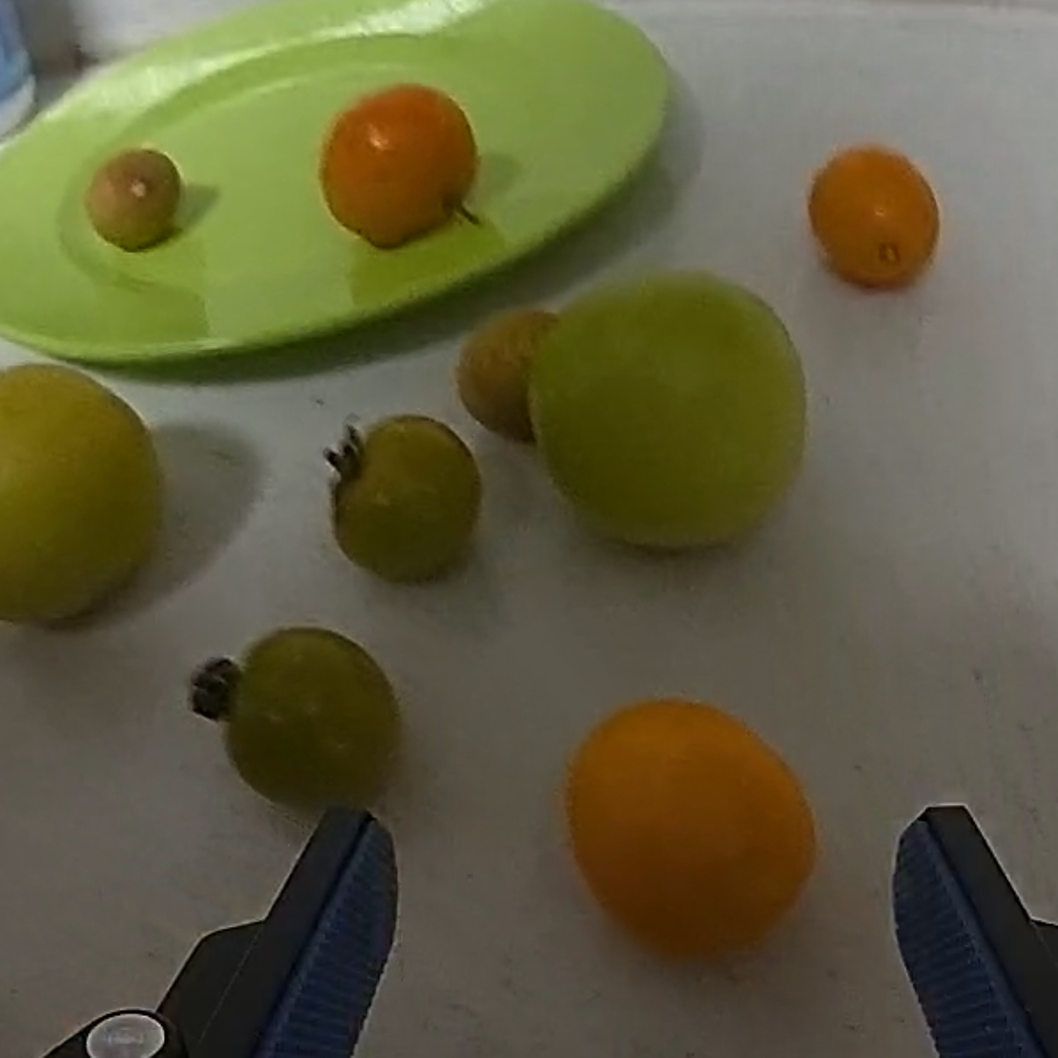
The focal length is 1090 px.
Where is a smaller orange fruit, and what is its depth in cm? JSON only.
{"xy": [869, 209], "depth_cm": 24.1}
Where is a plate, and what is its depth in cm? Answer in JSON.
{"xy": [555, 82], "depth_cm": 31.3}
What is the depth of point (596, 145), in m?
0.276
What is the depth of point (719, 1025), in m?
0.144
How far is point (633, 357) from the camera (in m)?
0.176
